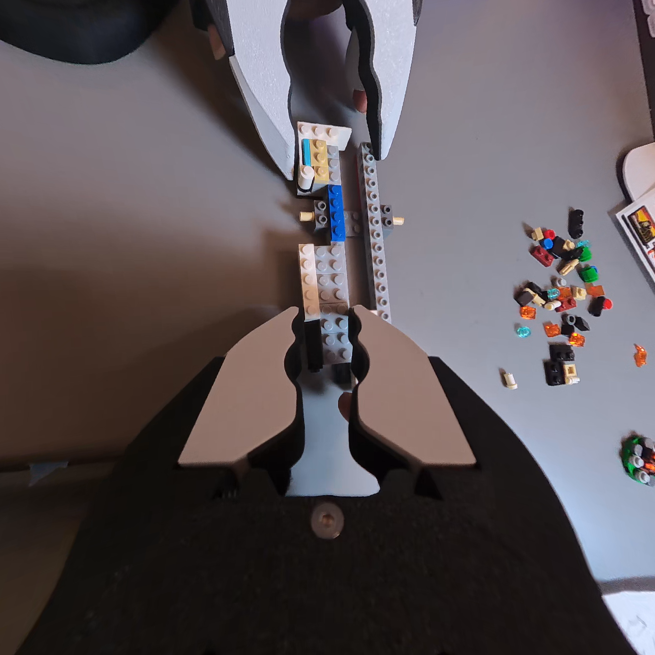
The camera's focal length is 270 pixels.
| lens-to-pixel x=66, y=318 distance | 13.4cm |
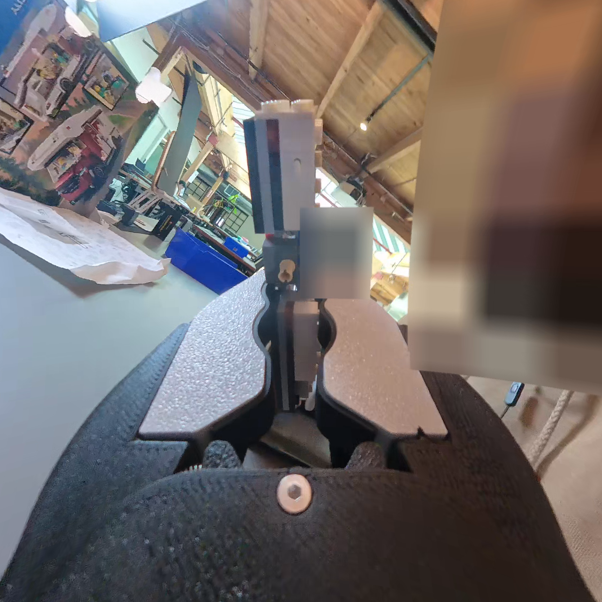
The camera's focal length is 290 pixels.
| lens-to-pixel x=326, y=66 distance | 380.1cm |
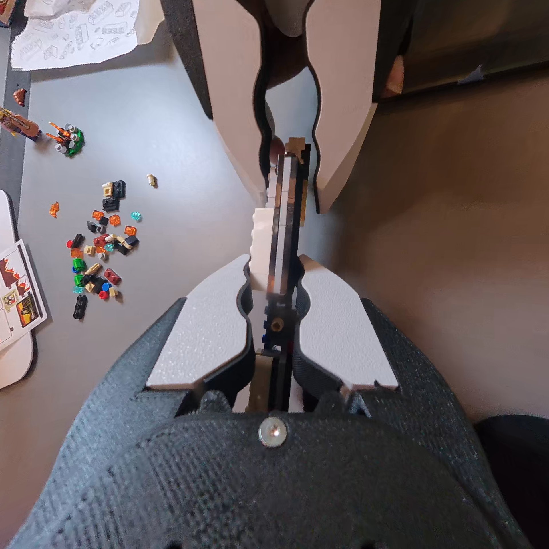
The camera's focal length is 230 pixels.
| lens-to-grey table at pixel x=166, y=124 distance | 22.0cm |
